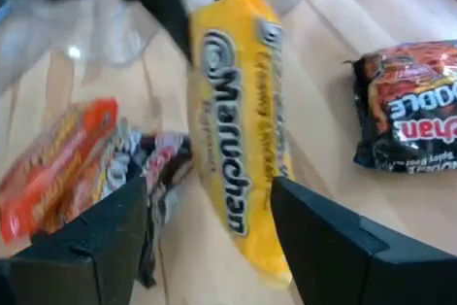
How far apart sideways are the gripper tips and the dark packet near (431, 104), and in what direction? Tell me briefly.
From here, 6.3 inches right.
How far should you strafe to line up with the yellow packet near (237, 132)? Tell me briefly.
It's 0.5 inches right.
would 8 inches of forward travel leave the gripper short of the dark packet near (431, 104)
no
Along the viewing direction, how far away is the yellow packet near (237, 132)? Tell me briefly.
5.7 inches from the camera.
